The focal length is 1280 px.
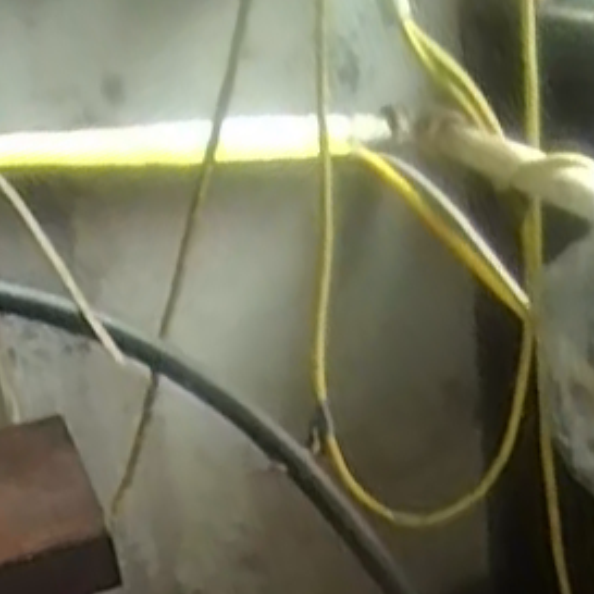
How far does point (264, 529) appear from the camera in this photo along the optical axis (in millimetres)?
1001

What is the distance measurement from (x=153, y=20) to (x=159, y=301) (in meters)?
0.179

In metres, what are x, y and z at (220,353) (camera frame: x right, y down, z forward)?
(-0.054, 0.040, 0.902)

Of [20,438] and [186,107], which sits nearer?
[20,438]

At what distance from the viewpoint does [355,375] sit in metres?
1.025

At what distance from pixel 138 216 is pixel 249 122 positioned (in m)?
0.096

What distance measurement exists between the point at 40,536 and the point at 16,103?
306mm

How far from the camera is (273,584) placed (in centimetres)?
102.0

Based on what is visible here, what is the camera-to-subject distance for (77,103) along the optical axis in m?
0.807

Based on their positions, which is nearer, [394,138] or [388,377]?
[394,138]

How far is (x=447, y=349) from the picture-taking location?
3.426ft

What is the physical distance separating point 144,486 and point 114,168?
0.799 feet

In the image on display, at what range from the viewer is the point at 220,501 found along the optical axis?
963 millimetres

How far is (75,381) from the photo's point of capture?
0.850 meters

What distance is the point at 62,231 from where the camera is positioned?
31.26 inches

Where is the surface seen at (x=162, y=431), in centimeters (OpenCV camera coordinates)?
(-9.4, 9.5, 88.9)

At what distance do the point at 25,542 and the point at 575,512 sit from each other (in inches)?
17.49

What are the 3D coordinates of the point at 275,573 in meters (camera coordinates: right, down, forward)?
(-0.017, 0.222, 1.019)

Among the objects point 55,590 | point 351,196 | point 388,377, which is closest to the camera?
point 55,590

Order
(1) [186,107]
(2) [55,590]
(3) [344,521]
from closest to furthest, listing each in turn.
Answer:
(2) [55,590]
(3) [344,521]
(1) [186,107]

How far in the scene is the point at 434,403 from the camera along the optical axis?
1061 millimetres

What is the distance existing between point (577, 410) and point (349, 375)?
10.56 inches
